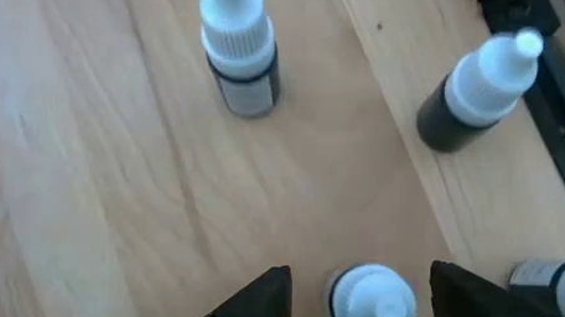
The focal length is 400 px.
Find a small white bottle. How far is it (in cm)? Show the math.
Position in the image: (237, 32)
Opposite edges: (206, 52), (274, 39)
Apparent size = sqrt((274 - 206)**2 + (52 - 39)**2) = 69 px
Physical size ~ 1.6 cm
Depth = focal length * physical size / apparent size = 400 * 1.6 / 69 = 9.3 cm
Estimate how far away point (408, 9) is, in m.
0.13
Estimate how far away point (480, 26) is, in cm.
13.1
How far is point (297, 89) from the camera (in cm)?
12.4
